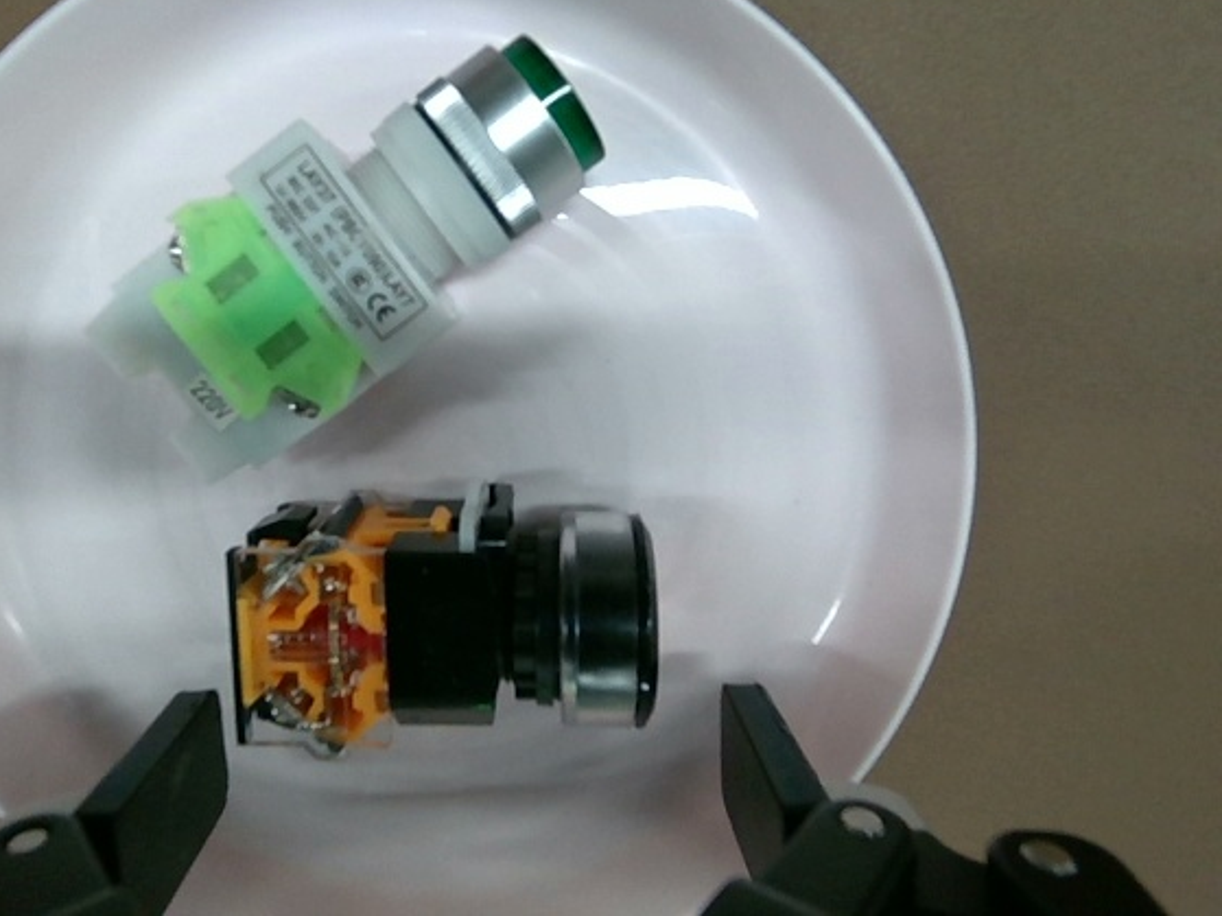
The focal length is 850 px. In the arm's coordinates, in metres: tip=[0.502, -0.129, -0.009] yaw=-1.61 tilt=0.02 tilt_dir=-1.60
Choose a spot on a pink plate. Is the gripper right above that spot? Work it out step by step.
Pink plate: pixel (807, 239)
Going straight down, the gripper lands at: (471, 702)
Offset right in the image ≈ 0.061 m
Offset up in the image ≈ 0.087 m
Image right, in the arm's axes = (cos(yaw), sin(yaw)) = (cos(-1.61), sin(-1.61)) = (-0.039, -0.999)
Image up, in the arm's axes = (-sin(yaw), cos(yaw)) = (0.999, -0.039)
Move = offset right · image right + offset up · image up = 0.061 · (-0.039, -0.999) + 0.087 · (0.999, -0.039) = (0.085, -0.064) m
Target = tip + move = (0.502, -0.129) + (0.085, -0.064) = (0.587, -0.193) m
Length of the move = √(0.085² + (-0.064)²) = 0.106 m
Lined up (within 0.02 m)? 0.106 ≥ 0.02, so no
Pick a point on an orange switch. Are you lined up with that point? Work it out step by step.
Orange switch: pixel (447, 621)
Going straight down, the gripper lands at: (471, 702)
Offset right in the image ≈ -0.002 m
Offset up in the image ≈ 0.028 m
Image right, in the arm's axes = (cos(yaw), sin(yaw)) = (cos(-1.61), sin(-1.61)) = (-0.039, -0.999)
Image up, in the arm's axes = (-sin(yaw), cos(yaw)) = (0.999, -0.039)
Move = offset right · image right + offset up · image up = -0.002 · (-0.039, -0.999) + 0.028 · (0.999, -0.039) = (0.028, 0.001) m
Target = tip + move = (0.502, -0.129) + (0.028, 0.001) = (0.530, -0.128) m
Length of the move = √(0.028² + 0.001²) = 0.028 m
Lined up (within 0.02 m)? 0.028 ≥ 0.02, so no
